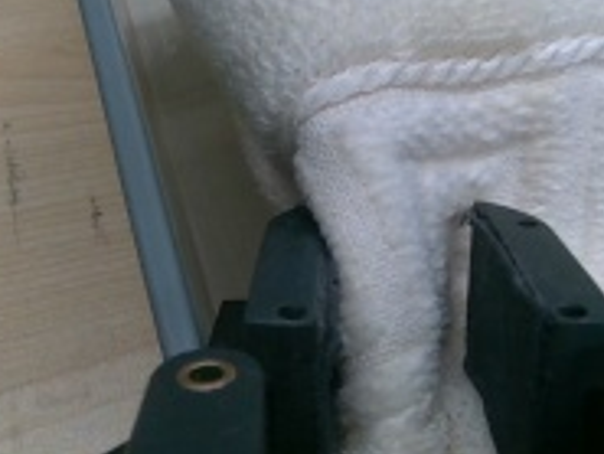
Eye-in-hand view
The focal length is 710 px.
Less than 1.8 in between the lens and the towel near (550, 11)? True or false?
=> False
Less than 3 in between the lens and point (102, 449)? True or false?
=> False
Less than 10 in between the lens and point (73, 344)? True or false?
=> True
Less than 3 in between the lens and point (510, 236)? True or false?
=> False
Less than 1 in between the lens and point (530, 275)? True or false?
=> False
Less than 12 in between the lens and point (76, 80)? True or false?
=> True
